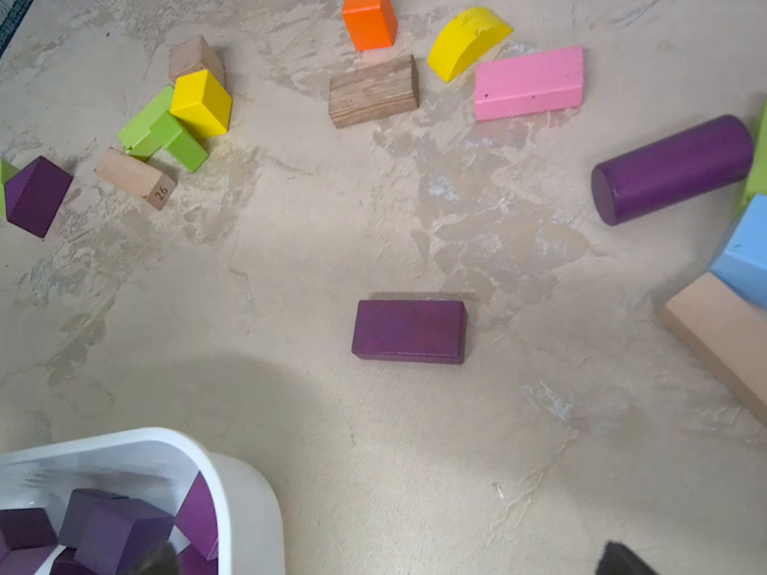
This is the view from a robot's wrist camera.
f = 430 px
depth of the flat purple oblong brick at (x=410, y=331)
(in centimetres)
22.7 cm.
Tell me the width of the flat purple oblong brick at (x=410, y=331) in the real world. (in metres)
0.031 m.
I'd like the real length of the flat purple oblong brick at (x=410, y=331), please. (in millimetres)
60 mm.
